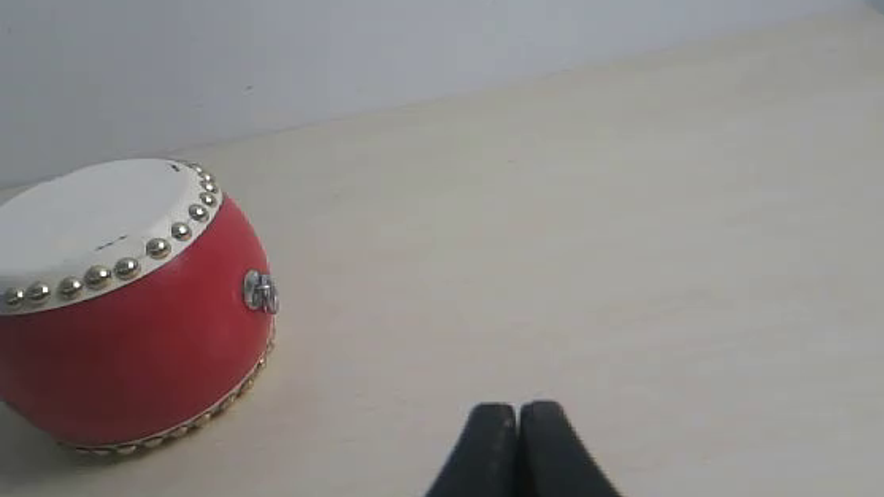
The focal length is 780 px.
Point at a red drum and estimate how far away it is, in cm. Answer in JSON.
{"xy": [138, 305], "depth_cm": 33.3}
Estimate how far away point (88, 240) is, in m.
0.341
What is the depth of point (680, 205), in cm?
48.1
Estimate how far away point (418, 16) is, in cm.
61.7
